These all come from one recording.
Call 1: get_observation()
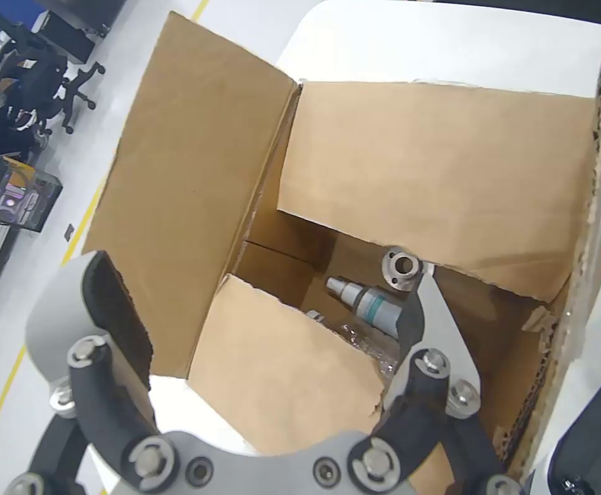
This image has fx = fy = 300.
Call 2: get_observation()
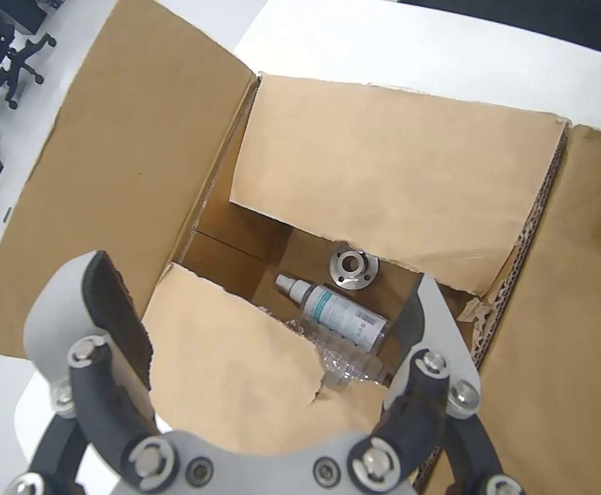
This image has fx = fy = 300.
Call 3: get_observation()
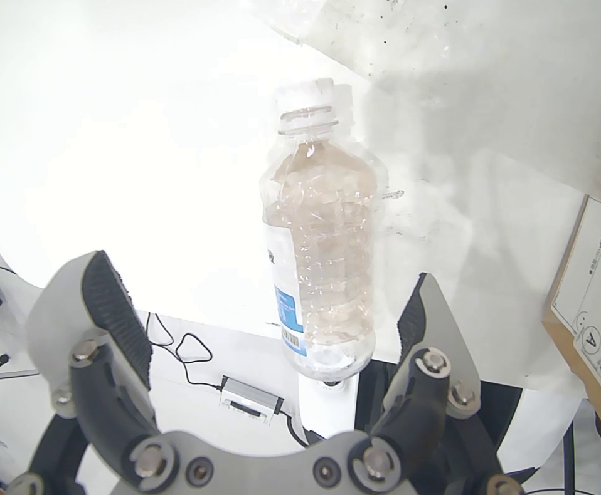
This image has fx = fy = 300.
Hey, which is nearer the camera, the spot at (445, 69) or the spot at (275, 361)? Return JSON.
{"value": "spot at (445, 69)"}
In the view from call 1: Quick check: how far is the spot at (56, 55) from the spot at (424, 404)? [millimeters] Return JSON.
{"value_mm": 3259}
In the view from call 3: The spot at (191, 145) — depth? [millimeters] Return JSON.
{"value_mm": 212}
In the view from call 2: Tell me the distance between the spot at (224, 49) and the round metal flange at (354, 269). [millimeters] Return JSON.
{"value_mm": 261}
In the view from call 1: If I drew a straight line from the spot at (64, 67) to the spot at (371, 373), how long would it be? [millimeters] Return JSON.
{"value_mm": 3217}
